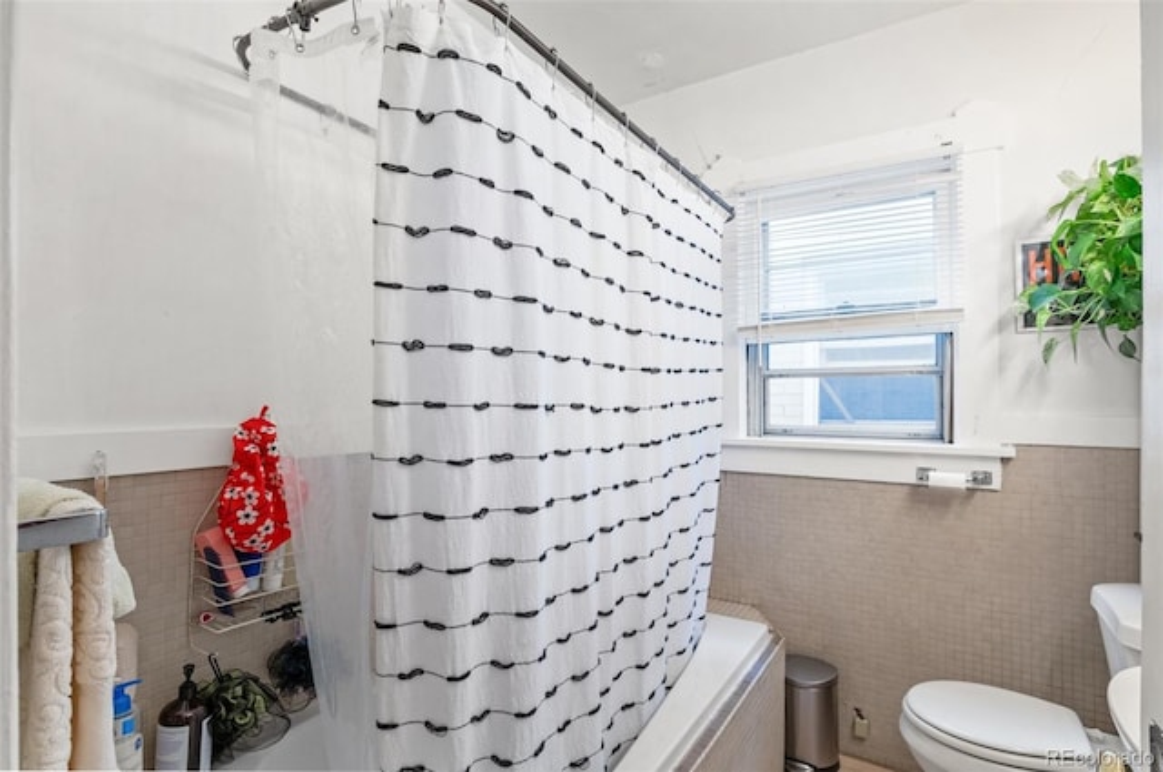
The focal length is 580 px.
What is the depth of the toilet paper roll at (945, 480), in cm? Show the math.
Edge pixels: (927, 478), (969, 482)
Physical size: about 13.4 cm
Apparent size = sqrt((969 - 927)^2 + (482 - 478)^2) = 42 px
Depth = focal length * physical size / apparent size = 580 * 13.4 / 42 = 185.0 cm
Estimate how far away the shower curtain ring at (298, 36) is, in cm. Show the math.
Edge pixels: (299, 18), (298, 53)
Physical size: about 6.6 cm
Apparent size = sqrt((299 - 298)^2 + (53 - 18)^2) = 35 px
Depth = focal length * physical size / apparent size = 580 * 6.6 / 35 = 109.4 cm
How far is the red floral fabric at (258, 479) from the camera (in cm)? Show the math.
Edge pixels: (242, 421), (261, 554)
Physical size: about 30.8 cm
Apparent size = sqrt((261 - 242)^2 + (554 - 421)^2) = 134 px
Depth = focal length * physical size / apparent size = 580 * 30.8 / 134 = 133.3 cm
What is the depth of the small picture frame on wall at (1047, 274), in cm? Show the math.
Edge pixels: (1049, 240), (1049, 326)
Physical size: about 26.6 cm
Apparent size = 326 - 240 = 86 px
Depth = focal length * physical size / apparent size = 580 * 26.6 / 86 = 179.4 cm
